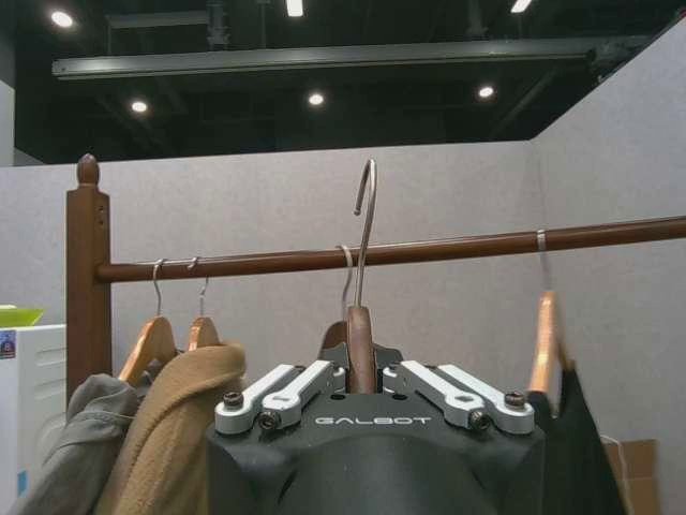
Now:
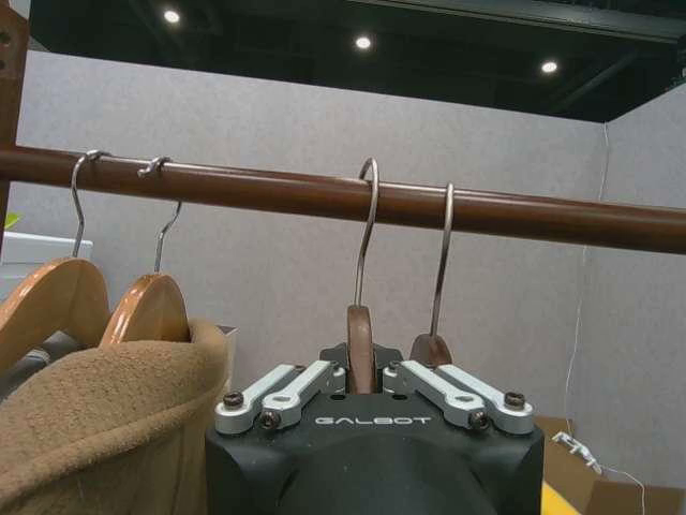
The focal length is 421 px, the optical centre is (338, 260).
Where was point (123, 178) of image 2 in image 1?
[178, 271]
